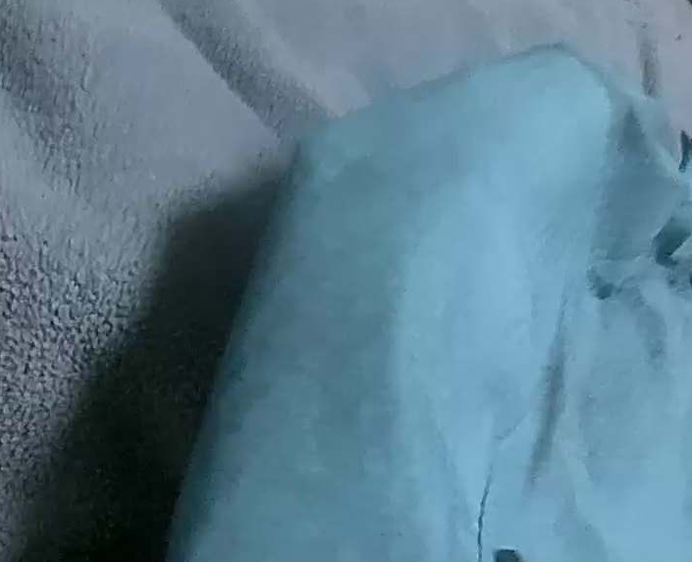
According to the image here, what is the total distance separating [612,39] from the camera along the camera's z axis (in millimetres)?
547

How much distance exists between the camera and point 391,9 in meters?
0.32

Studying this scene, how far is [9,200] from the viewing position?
146 mm

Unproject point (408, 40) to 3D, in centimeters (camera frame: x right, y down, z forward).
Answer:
(2.7, -11.0, 31.8)

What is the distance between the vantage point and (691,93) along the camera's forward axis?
638mm

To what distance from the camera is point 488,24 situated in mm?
384

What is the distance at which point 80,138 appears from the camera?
0.539ft

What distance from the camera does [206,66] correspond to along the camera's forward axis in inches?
8.13

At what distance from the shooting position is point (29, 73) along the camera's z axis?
0.17 metres

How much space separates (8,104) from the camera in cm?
15.9
